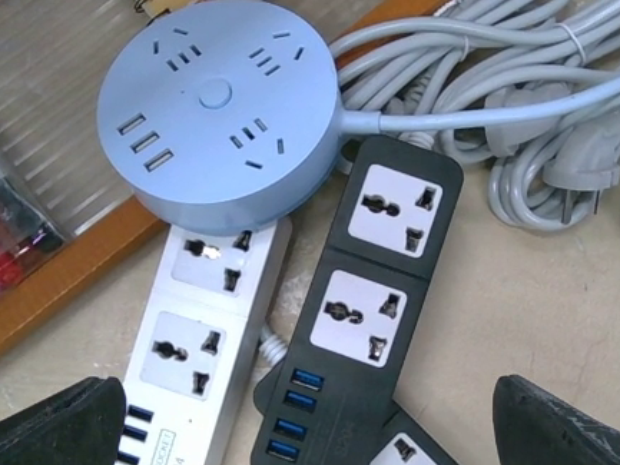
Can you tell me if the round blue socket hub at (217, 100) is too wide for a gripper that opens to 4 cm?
yes
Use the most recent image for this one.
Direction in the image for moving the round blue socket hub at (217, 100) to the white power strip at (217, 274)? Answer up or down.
down
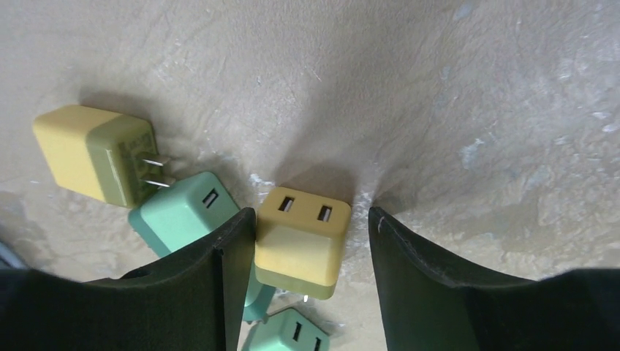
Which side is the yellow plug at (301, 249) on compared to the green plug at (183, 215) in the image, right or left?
right
